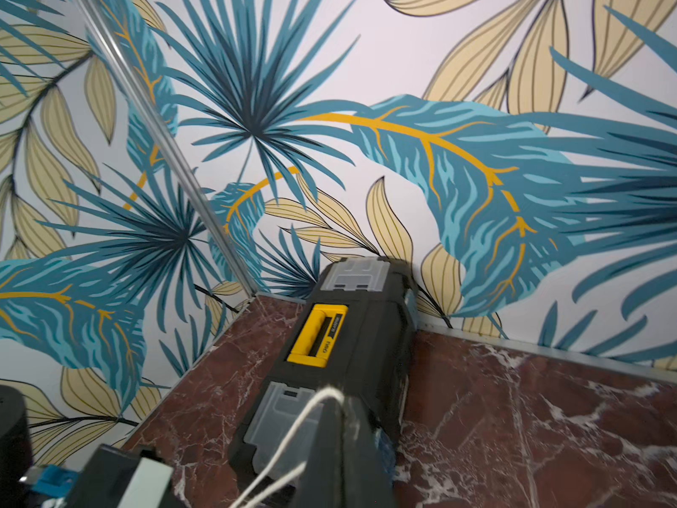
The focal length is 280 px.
1. Quick one: depth of the surface at (615, 17) (centimetres)? A rough figure will do. Digits only.
30
2. Camera-to-surface at (12, 91) range (centimetres)? A rough figure will do. Digits only.
54
3. Estimate how far from the lens the surface at (510, 175) is. (Unit: centimetres) A rough figure will do. Digits only.
43
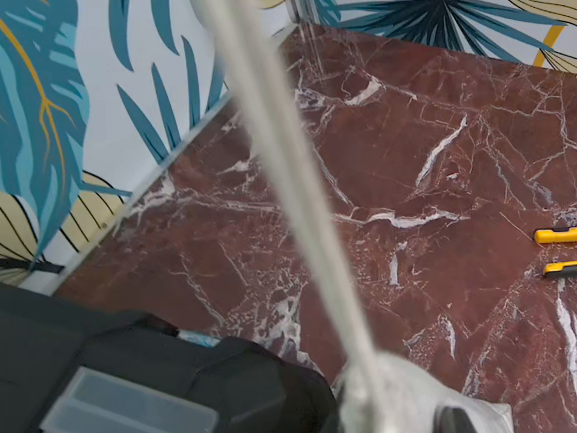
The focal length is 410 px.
4. Quick one: depth of the surface at (163, 368) (centimetres)? A rough figure will do. Digits only.
23
5. Camera-to-surface at (217, 112) range (centimetres)? A rough figure will do. Digits only.
65
6. Estimate how far from the lens the surface at (549, 157) is. (Unit: centimetres) A rough figure will do. Digits only.
43
